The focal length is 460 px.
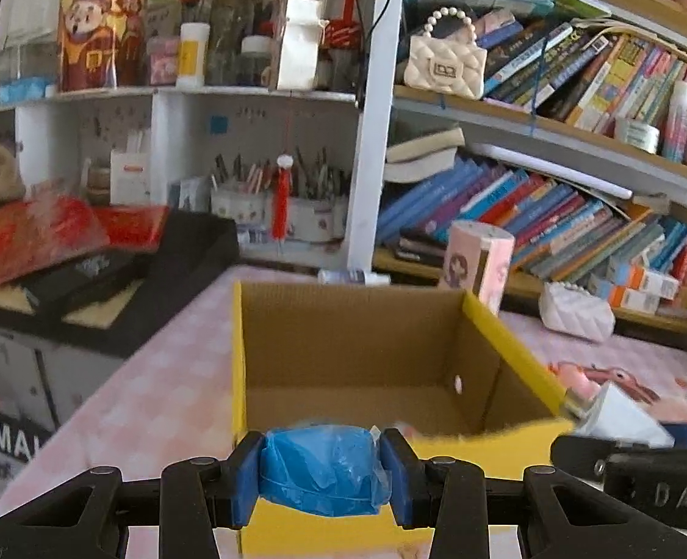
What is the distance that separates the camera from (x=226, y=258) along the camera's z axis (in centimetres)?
75.6

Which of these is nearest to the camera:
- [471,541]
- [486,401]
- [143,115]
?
[471,541]

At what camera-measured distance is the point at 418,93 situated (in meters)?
0.663

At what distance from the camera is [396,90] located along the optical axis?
67.2 centimetres

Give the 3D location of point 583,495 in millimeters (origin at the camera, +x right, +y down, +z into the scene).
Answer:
(50, 43, 77)

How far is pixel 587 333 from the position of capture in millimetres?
658

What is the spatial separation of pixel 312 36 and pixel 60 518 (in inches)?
26.31

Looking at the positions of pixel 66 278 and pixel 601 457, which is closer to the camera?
pixel 601 457

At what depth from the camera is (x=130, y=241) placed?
0.668 meters

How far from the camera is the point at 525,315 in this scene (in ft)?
2.613

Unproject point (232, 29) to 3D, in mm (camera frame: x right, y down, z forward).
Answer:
(-207, -488, 767)

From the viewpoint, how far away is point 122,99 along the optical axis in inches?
39.48

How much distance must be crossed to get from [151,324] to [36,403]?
845 millimetres

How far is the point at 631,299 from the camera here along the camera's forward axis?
72.7 cm

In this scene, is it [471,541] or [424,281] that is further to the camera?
[424,281]

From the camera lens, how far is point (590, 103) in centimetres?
68.1

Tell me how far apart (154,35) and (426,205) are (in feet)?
2.270

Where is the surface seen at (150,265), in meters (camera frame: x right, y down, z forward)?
(-0.283, -0.025, 0.629)

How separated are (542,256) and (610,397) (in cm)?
66.5

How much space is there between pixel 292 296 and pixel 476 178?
1.575 feet

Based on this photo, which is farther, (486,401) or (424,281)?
(424,281)

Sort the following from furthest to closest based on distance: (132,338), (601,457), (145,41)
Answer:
1. (145,41)
2. (132,338)
3. (601,457)

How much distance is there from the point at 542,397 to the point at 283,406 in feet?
0.803
